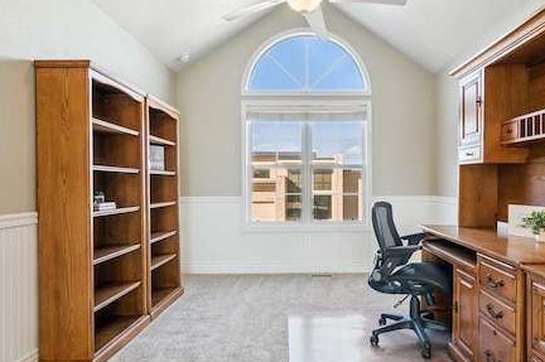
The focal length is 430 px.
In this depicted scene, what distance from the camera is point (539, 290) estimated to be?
5.81ft

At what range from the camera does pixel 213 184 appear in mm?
5779

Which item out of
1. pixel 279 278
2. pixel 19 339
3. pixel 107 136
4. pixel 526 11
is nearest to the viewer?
pixel 19 339

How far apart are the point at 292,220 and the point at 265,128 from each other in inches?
50.5

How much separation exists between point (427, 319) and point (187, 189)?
11.7 ft

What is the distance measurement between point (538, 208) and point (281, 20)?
162 inches

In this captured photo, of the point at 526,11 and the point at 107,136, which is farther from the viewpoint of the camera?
the point at 107,136

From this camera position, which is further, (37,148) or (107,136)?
(107,136)

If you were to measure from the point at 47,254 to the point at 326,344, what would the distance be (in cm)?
197

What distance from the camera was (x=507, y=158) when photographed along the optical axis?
3.01m

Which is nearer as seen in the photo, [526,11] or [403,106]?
[526,11]

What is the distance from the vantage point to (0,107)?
265 centimetres

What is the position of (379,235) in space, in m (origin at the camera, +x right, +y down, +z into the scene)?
(0.79, 0.40, 3.12)

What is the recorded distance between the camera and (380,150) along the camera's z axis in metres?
5.57

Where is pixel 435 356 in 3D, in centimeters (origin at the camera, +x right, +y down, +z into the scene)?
(113, 121, 283)

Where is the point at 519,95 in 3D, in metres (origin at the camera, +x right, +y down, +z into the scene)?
(1.82, -0.63, 3.00)

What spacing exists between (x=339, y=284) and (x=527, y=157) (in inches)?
103

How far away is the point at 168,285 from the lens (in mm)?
4814

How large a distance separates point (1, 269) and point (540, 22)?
3348 millimetres

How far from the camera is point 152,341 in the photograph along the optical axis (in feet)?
11.1

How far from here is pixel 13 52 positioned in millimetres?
2785

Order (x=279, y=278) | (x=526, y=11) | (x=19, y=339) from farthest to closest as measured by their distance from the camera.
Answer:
1. (x=279, y=278)
2. (x=526, y=11)
3. (x=19, y=339)

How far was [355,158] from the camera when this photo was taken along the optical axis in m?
5.71
